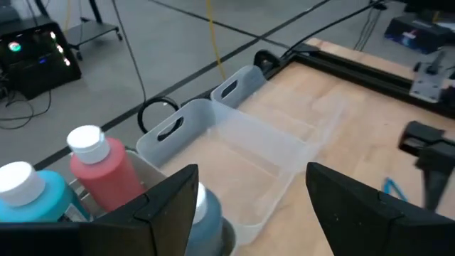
If I nudge the blue bottle seen at [38, 198] horizontally to decrease its separation from the gripper, does it move right or left? right
Imagine looking back at the camera from the far side of the scene. Would the white cap seen at [23, 185] be on your right or left compared to the red bottle seen at [100, 163]? right
If a box is put right beside the red bottle seen at [100, 163] on its left-hand side in the picture, is it horizontally closer to the white cap seen at [23, 185] than the red bottle seen at [100, 163] is? yes
